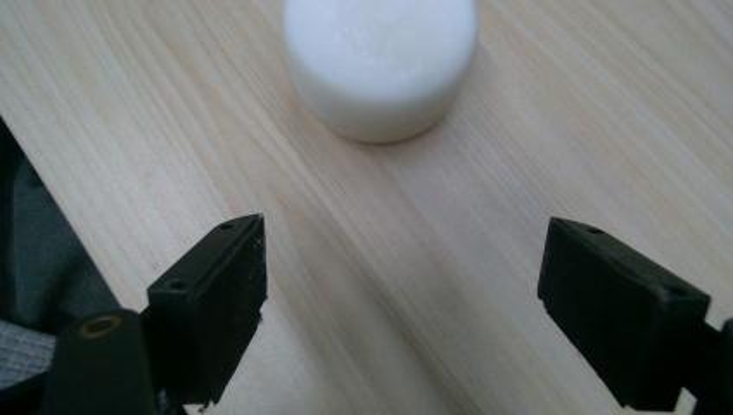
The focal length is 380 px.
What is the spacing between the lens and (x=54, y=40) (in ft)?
0.500

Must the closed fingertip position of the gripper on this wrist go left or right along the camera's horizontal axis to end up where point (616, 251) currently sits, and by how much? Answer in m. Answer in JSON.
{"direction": "right", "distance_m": 0.040}

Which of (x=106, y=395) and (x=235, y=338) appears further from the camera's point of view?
(x=235, y=338)

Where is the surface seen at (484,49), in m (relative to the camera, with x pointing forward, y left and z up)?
(0.155, -0.049, 0.065)

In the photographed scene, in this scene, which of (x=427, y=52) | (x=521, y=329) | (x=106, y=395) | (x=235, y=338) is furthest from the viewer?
(x=521, y=329)

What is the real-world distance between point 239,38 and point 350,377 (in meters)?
0.139

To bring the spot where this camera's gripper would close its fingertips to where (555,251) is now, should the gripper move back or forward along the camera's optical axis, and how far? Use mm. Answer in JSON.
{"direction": "back", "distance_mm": 25}

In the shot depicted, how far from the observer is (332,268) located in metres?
0.139

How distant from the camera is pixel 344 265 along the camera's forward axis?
13.9cm

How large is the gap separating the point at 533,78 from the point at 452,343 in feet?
0.359

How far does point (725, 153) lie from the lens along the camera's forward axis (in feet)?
0.486

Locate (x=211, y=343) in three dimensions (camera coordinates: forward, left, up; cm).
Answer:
(6.5, 2.7, -2.4)

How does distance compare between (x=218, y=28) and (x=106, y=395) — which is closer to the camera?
(x=106, y=395)

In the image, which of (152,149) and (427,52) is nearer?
(427,52)

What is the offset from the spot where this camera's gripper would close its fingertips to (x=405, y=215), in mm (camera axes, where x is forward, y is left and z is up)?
(30, -6, 3)

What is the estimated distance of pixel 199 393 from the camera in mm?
65

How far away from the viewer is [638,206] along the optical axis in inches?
5.67

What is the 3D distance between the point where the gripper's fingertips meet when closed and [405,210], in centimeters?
3.2

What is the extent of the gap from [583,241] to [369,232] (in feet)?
0.252

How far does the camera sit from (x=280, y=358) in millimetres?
133

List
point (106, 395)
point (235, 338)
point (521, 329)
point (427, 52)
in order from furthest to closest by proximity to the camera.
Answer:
point (521, 329) > point (427, 52) > point (235, 338) > point (106, 395)

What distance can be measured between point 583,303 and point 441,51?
8.0 centimetres

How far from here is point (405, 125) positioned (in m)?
0.128

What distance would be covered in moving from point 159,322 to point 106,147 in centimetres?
11.5

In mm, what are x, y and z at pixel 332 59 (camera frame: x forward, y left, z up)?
(113, 10, 44)

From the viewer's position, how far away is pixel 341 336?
135mm
